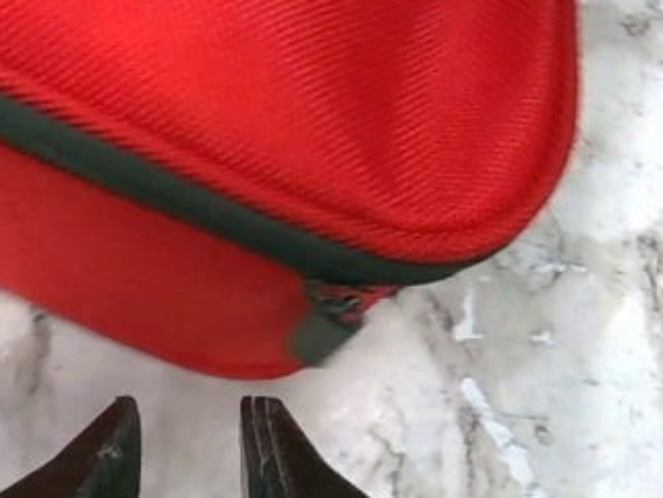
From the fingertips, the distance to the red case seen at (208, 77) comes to 0.060 metres.
